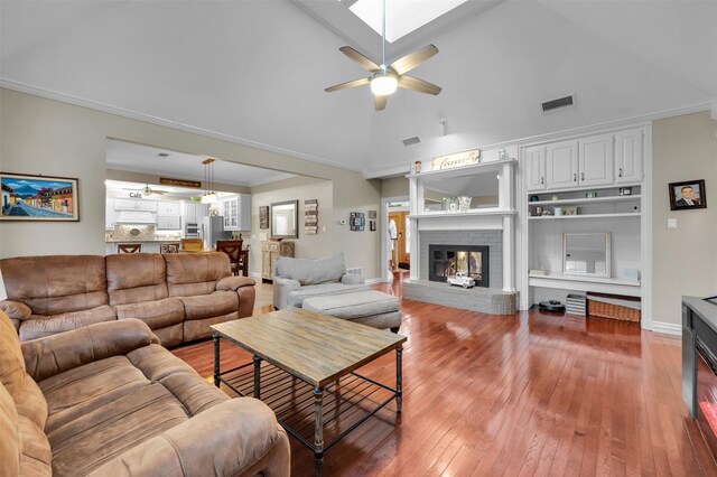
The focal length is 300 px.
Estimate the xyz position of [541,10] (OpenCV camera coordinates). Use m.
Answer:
(1.99, -2.48, 3.28)

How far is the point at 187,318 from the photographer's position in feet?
10.9

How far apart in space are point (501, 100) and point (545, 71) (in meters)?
0.63

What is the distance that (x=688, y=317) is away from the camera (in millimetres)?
2012

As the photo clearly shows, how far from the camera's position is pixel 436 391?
2338mm

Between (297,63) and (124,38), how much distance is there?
6.08 feet

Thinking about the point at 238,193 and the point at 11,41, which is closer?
the point at 11,41

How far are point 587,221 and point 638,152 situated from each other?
3.49 feet

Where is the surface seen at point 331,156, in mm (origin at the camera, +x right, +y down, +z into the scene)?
(-549, -1647, 6023)

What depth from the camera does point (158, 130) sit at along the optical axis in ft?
13.1

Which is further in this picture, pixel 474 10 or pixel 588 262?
pixel 588 262

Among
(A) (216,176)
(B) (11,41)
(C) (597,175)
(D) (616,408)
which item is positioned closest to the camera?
(D) (616,408)

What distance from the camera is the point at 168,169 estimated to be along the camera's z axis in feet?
22.5

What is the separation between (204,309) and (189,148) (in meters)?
2.36

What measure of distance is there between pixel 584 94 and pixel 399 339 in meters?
4.11

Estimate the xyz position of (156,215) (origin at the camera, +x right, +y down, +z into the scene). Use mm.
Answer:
(-5933, -674, 8836)

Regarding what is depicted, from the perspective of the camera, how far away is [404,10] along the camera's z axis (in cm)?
366

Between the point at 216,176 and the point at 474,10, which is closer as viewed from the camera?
the point at 474,10

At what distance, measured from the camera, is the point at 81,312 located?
283cm

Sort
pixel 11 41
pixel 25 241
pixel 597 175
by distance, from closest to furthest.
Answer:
pixel 11 41 → pixel 25 241 → pixel 597 175

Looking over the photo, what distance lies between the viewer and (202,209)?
9516 millimetres

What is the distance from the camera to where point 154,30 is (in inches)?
121

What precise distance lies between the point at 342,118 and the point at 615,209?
14.3ft
